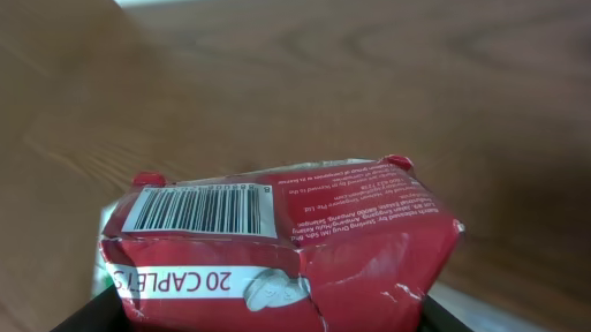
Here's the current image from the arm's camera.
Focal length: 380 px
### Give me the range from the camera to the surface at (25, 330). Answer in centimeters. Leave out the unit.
40.3

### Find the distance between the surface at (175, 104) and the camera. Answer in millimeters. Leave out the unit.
488

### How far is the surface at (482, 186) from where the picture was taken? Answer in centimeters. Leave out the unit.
27.4

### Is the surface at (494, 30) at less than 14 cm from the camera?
nope

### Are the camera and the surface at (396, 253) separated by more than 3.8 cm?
yep

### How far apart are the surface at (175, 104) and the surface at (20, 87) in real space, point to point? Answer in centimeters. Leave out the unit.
40.7

